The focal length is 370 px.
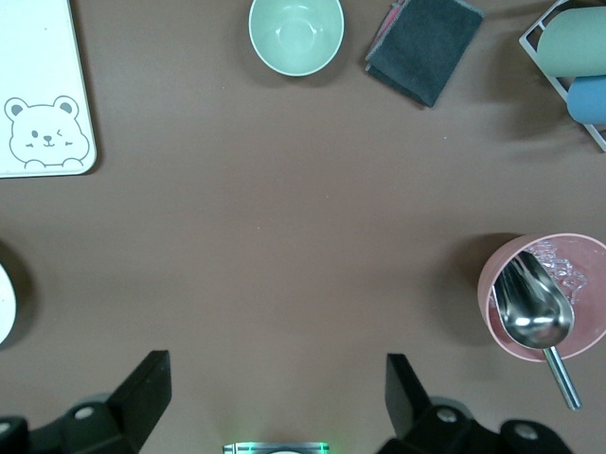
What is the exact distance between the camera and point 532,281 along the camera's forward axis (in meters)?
0.535

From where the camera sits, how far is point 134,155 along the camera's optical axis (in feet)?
1.779

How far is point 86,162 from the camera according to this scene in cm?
54.0

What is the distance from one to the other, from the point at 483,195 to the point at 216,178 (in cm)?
41.1

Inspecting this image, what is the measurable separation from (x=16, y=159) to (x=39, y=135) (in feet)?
0.170

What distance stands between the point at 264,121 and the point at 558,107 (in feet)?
1.422

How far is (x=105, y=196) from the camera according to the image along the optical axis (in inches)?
21.88

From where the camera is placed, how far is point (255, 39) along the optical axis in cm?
47.8

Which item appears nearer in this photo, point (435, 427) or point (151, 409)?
point (435, 427)

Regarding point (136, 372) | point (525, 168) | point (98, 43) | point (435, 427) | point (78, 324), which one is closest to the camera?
point (435, 427)

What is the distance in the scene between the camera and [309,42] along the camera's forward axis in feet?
1.635

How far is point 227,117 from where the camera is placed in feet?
1.744

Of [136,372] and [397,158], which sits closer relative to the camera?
[136,372]

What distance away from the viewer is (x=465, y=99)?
20.92 inches

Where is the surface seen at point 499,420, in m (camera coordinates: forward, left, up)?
(0.664, -0.355, -0.352)

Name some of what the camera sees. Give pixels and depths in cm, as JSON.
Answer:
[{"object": "pale green bowl", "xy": [294, 32], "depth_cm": 49.6}, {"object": "metal scoop", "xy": [544, 303], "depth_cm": 52.9}]

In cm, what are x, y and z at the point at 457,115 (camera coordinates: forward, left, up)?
(53.6, -22.4, 16.6)

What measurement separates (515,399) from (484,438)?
2.265 feet
